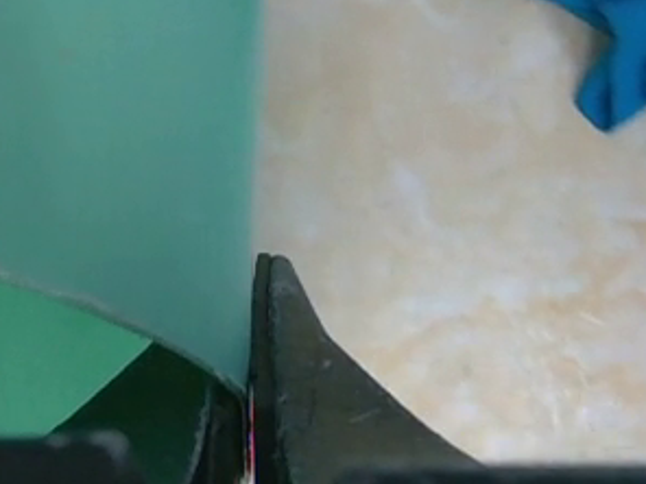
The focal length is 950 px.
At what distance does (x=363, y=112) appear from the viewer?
0.351 metres

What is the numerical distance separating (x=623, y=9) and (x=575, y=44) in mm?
33

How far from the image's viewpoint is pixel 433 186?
13.97 inches

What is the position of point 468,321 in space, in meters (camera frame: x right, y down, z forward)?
(0.052, 0.028, 0.358)

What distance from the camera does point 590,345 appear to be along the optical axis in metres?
0.364

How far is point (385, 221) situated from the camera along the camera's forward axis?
1.157 feet

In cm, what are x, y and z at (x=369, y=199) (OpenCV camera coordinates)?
(1.6, -1.6, 35.2)

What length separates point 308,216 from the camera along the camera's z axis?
0.349 meters

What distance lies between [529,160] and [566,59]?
41mm

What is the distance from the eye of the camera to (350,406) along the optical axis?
9.2 centimetres

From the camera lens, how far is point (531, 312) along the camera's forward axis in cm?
36.1

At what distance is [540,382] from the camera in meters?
0.362

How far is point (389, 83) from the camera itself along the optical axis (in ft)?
1.154

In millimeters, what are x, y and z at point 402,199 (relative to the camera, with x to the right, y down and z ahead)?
(29, -17, 353)
